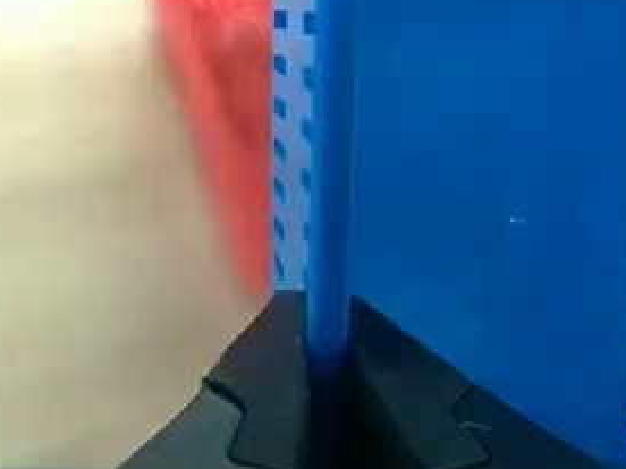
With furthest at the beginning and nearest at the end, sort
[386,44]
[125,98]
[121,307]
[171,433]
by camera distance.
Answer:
[125,98]
[121,307]
[386,44]
[171,433]

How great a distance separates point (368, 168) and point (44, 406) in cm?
13.8

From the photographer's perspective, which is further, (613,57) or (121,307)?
(121,307)

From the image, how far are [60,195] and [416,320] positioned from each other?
14.5cm

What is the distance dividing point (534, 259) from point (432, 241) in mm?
27

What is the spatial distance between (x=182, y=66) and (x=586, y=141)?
164 mm

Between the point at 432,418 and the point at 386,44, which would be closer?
the point at 432,418

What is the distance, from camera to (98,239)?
0.833ft

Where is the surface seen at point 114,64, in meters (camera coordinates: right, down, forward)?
(-0.078, -0.067, 0.281)

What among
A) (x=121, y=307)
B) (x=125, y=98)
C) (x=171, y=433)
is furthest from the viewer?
(x=125, y=98)

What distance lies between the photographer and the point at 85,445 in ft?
0.750

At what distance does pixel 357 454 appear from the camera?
0.083 m

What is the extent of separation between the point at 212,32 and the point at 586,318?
0.612ft

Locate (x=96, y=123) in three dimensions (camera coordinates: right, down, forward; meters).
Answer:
(-0.082, -0.042, 0.269)

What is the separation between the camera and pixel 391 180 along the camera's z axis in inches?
6.30

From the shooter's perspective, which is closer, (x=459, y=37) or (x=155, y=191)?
(x=459, y=37)

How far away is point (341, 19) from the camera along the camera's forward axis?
0.238 ft

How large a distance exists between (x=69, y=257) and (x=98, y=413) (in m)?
0.054

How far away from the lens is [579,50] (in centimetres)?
16.6

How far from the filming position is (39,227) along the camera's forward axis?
9.74 inches

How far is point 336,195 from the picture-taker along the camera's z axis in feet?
0.256

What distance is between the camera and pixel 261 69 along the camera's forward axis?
298 mm

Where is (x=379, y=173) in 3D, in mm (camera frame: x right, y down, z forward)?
(14, -13, 159)
